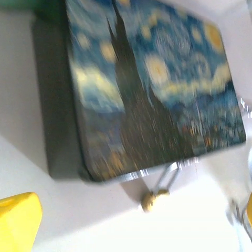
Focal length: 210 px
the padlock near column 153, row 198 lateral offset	right 13 mm
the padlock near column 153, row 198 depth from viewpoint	243 mm
